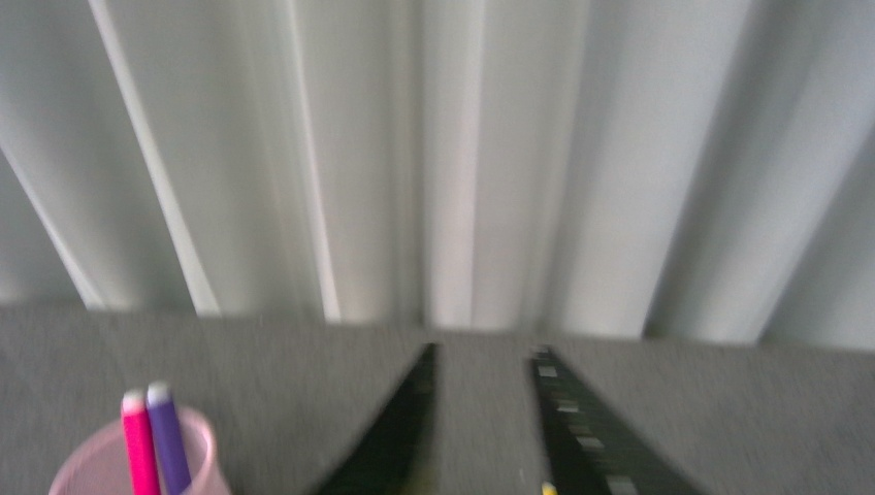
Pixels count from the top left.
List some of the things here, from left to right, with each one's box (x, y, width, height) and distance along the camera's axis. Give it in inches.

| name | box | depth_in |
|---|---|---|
| white curtain | [0, 0, 875, 349] | 16.4 |
| pink cup | [50, 407, 180, 88] | 11.6 |
| pink marker | [121, 389, 40, 106] | 11.6 |
| purple marker | [147, 382, 44, 113] | 11.9 |

